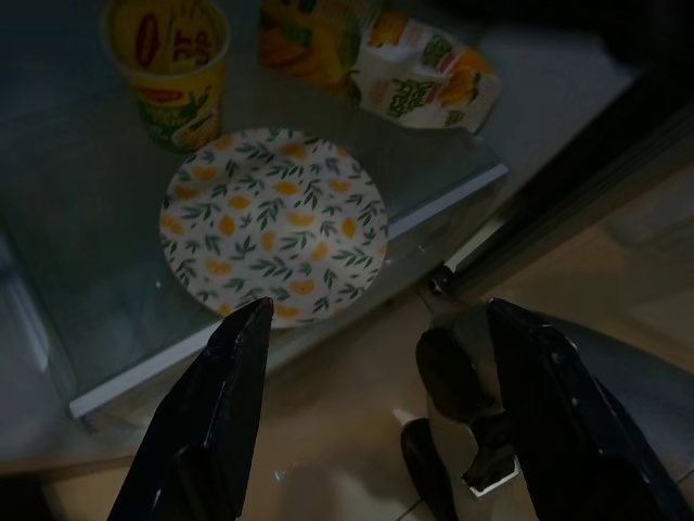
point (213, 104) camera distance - 24.7 cm
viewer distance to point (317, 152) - 29.5 cm
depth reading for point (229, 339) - 8.4 cm
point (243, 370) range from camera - 8.2 cm
